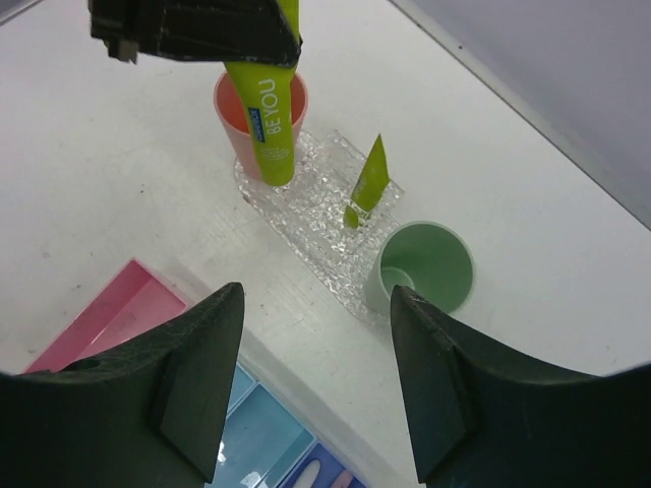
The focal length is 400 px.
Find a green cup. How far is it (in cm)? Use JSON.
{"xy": [423, 256], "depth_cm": 41.3}
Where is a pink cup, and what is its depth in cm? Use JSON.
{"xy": [229, 107], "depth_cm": 40.6}
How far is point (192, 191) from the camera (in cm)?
48.1
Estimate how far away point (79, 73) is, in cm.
50.6
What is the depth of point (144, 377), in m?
0.068
